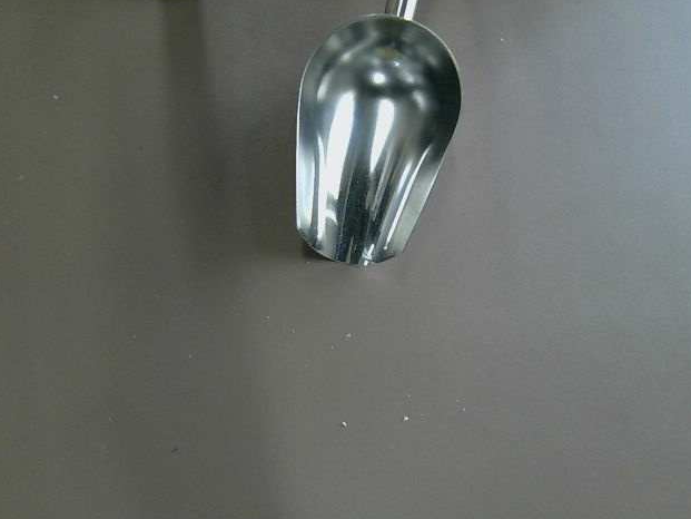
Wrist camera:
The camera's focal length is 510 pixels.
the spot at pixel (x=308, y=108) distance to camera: 12 inches.
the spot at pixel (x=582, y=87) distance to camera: 14 inches.
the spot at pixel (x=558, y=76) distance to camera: 14 inches.
